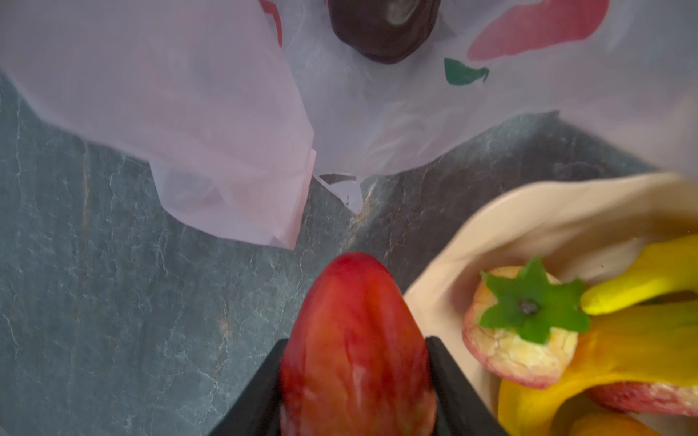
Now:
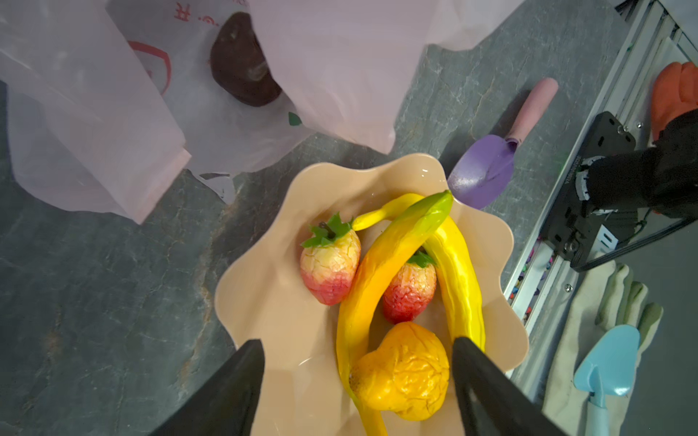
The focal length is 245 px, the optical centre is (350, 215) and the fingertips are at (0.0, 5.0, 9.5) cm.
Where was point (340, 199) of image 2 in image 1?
[540, 226]
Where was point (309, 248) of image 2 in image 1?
[491, 326]
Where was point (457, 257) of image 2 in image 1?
out of view
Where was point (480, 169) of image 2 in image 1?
out of view
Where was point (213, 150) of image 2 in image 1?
[335, 141]
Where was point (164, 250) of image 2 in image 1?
[296, 259]
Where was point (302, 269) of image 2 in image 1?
[470, 341]
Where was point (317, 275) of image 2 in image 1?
[498, 366]
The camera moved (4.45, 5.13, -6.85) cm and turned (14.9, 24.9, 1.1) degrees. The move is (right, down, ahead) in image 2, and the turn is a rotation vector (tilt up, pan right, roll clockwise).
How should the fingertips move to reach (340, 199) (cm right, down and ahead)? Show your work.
Same point in image 1: (540, 226)
Lens distortion: small
With the camera's turn undone = (540, 226) rotated by (-14.9, -24.9, -1.1) degrees = (410, 282)
Shift in y = 282 - 199 = 83 px
Pixels from centre = 282 - 215 = 67 px
Depth = (focal length * move down - pixels from centre * move ahead) / shift = (245 * 5.13 - 67 * (-6.85)) / 83 = (1256.85 - (-458.95)) / 83 = 1715.8 / 83 = 20.7 cm
Right of the camera ≈ -0.9 cm
Down from the camera ≈ -1.2 cm
Offset = (right, down, depth) - fingertips = (-0.9, -1.2, 20.7) - (0.0, 5.0, 9.5) = (-0.9, -6.2, 11.2) cm
Is that point where the fingertips would close? no
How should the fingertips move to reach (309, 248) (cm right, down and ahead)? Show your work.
Same point in image 1: (491, 326)
Lens distortion: small
With the camera's turn undone = (491, 326) rotated by (-14.9, -24.9, -1.1) degrees = (385, 389)
Shift in y = 389 - 248 = 141 px
Pixels from centre = 389 - 215 = 174 px
Depth = (focal length * move down - pixels from centre * move ahead) / shift = (245 * 5.13 - 174 * (-6.85)) / 141 = (1256.85 - (-1191.9)) / 141 = 2448.75 / 141 = 17.4 cm
Right of the camera = (x - centre x) * depth / focal length = (309 - 350) * 17.4 / 245 = -2.9 cm
Down from the camera = (y - centre y) * depth / focal length = (248 - 215) * 17.4 / 245 = 2.3 cm
Offset = (right, down, depth) - fingertips = (-2.9, 2.3, 17.4) - (0.0, 5.0, 9.5) = (-2.9, -2.7, 7.9) cm
Is that point where the fingertips would close? no
